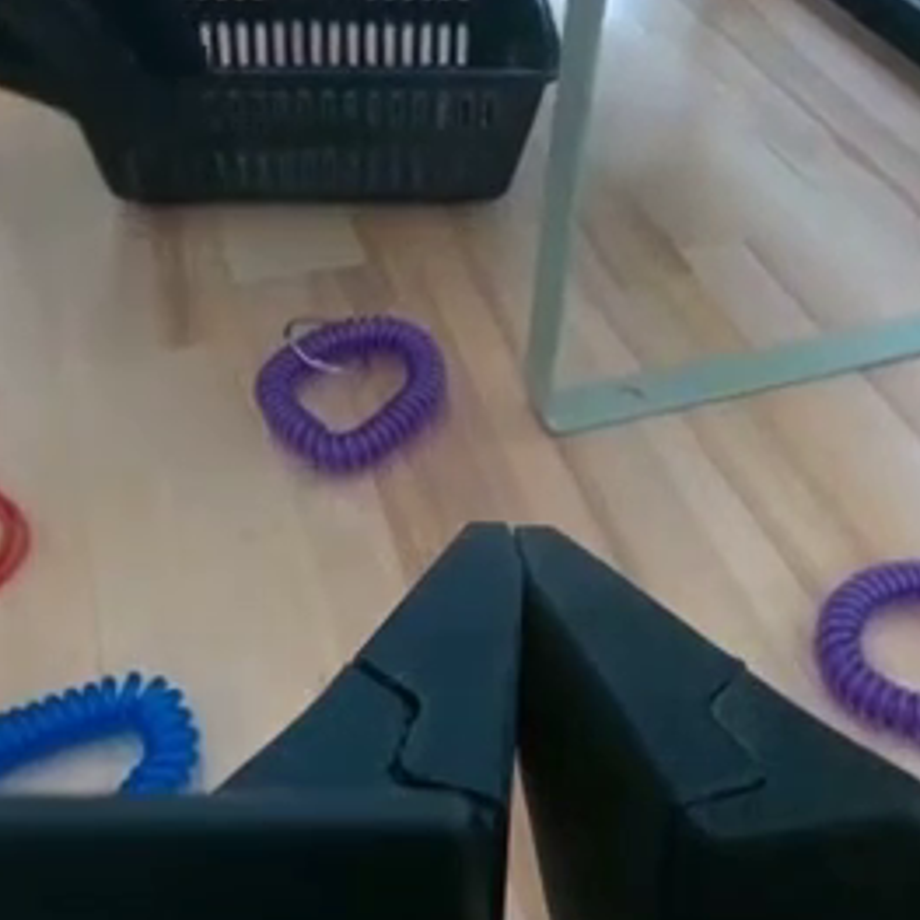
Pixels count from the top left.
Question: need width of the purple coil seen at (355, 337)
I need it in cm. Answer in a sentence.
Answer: Side to side, the width of the purple coil seen at (355, 337) is about 5.0 centimetres.

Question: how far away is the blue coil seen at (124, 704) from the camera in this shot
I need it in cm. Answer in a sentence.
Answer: The distance from the camera to the blue coil seen at (124, 704) comes out to 22.6 centimetres.

